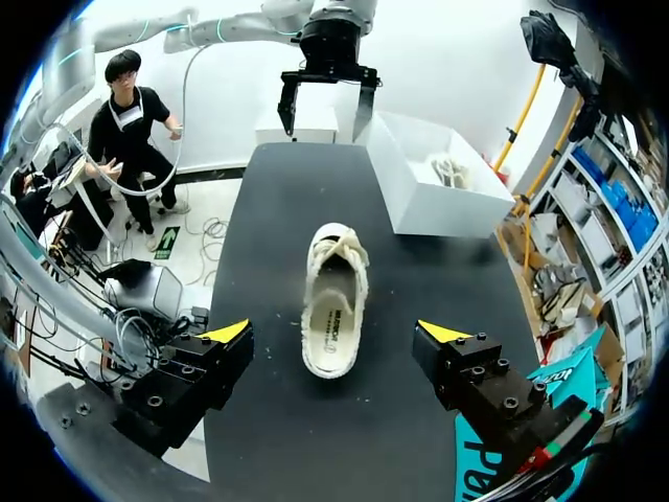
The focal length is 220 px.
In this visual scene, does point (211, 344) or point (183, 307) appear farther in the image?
point (183, 307)

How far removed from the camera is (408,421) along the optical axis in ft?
0.806

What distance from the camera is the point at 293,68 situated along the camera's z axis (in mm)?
1021

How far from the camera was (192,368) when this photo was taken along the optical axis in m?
0.057

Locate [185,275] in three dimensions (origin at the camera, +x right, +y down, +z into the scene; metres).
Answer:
(-0.916, 0.172, 1.129)

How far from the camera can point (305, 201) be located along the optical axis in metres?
0.495

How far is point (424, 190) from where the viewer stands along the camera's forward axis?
0.366 metres

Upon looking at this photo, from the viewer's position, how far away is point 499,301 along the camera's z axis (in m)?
0.386

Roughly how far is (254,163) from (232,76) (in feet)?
3.456

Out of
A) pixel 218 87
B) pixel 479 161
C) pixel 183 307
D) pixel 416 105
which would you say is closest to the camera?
pixel 479 161

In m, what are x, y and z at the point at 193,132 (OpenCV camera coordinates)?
(-1.089, -0.894, 1.283)

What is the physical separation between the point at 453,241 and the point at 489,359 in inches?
18.66

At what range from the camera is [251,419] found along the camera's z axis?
0.751 ft

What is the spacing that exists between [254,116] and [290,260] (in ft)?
4.490

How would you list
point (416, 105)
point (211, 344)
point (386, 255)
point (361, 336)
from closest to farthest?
point (211, 344) < point (361, 336) < point (386, 255) < point (416, 105)

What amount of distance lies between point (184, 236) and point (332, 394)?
1.500 meters

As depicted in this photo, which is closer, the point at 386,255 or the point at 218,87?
the point at 386,255

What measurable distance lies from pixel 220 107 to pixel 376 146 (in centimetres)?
129.8

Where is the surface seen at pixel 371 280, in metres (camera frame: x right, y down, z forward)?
(0.067, 0.060, 0.392)

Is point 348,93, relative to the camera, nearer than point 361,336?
No

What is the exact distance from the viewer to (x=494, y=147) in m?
1.426

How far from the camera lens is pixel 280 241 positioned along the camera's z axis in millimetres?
422

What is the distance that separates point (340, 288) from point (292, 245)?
0.156 metres
